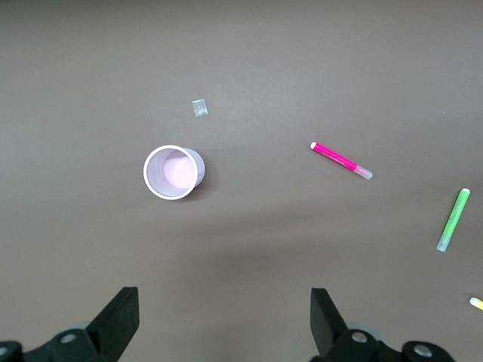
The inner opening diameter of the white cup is 8.5 centimeters.
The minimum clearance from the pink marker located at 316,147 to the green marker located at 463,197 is 17.2 centimeters.
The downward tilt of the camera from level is 84 deg.
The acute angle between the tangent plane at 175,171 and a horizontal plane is 2 deg.
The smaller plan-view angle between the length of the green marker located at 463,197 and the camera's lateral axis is 75 deg.
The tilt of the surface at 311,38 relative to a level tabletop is 0 deg.
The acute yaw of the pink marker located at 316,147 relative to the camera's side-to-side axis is 28 deg.
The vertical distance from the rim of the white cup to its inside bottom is 8.6 centimeters.
